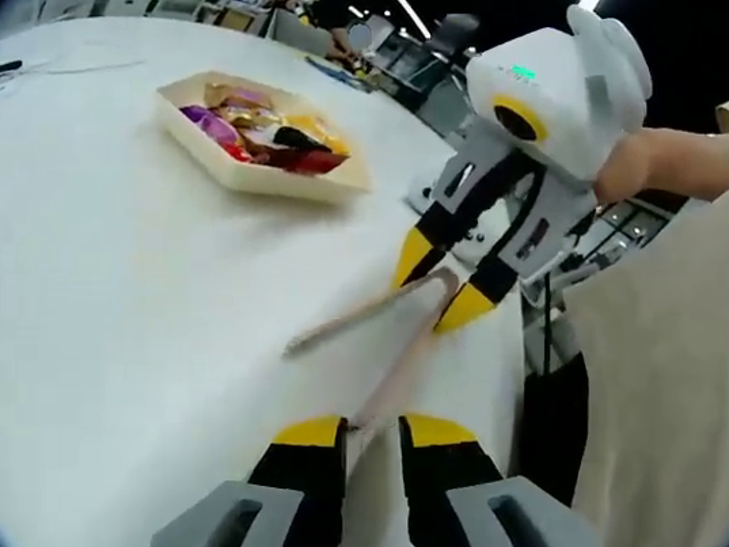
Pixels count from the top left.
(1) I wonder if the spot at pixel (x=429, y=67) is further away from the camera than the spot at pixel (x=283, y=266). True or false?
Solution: true
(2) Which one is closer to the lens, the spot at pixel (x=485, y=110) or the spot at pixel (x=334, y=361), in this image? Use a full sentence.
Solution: Depth-wise, of the spot at pixel (x=485, y=110) and the spot at pixel (x=334, y=361), the nearer is the spot at pixel (x=485, y=110).
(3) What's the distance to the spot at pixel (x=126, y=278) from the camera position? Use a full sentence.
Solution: From the lens, the spot at pixel (x=126, y=278) is about 9.8 cm away.
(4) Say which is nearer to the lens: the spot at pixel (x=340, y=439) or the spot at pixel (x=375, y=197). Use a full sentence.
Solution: Looking at the spot at pixel (x=340, y=439) and the spot at pixel (x=375, y=197), what sits nearer the lens is the spot at pixel (x=340, y=439).
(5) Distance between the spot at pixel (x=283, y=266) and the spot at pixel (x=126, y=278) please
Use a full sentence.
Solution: Measured point to point, the spot at pixel (x=283, y=266) and the spot at pixel (x=126, y=278) are 9.0 cm apart.
